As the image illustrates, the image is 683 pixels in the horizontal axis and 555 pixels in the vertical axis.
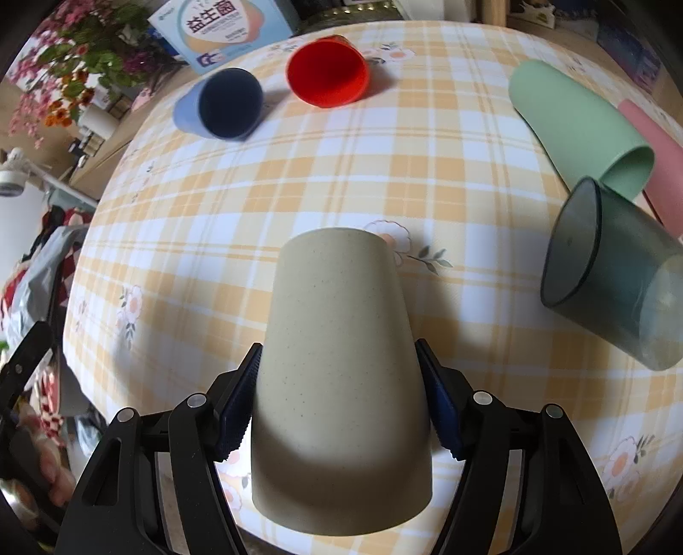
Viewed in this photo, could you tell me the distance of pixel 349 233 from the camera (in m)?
0.10

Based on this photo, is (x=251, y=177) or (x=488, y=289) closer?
(x=488, y=289)

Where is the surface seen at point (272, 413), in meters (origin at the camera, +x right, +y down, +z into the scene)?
(-0.020, 0.040, 0.073)

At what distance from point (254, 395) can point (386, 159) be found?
0.16 metres

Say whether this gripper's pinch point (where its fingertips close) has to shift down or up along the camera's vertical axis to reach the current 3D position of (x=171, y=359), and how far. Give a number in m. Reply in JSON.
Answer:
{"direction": "down", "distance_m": 0.024}

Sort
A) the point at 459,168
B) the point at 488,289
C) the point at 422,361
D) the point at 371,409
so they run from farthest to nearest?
1. the point at 459,168
2. the point at 488,289
3. the point at 422,361
4. the point at 371,409

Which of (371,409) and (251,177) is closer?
(371,409)

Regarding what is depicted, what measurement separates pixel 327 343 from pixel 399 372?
0.03 m

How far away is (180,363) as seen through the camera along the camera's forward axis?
16.9 cm

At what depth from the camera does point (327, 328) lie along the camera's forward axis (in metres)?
0.08

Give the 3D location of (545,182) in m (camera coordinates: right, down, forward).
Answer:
(0.138, -0.067, 0.124)

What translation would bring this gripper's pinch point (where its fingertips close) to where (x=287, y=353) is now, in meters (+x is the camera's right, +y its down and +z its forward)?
(-0.017, -0.014, -0.048)

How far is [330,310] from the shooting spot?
8.5cm

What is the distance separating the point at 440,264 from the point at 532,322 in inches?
2.40

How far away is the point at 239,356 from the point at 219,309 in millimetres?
37

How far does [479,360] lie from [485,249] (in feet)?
0.20

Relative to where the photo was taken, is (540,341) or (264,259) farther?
(264,259)

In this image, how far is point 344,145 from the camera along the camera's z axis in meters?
0.18

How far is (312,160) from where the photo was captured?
18.0 centimetres

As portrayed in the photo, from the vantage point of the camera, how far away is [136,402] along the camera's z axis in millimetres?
178

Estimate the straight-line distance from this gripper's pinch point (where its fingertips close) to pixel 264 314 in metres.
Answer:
0.06

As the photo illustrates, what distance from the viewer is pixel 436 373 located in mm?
85

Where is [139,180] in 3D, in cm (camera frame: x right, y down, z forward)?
(-28.5, -14.8, 28.1)

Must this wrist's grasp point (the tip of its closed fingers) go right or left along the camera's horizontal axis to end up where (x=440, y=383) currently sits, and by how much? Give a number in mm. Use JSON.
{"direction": "right", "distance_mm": 34}

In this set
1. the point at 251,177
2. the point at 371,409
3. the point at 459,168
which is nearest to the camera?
the point at 371,409

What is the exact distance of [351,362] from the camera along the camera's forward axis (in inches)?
2.98
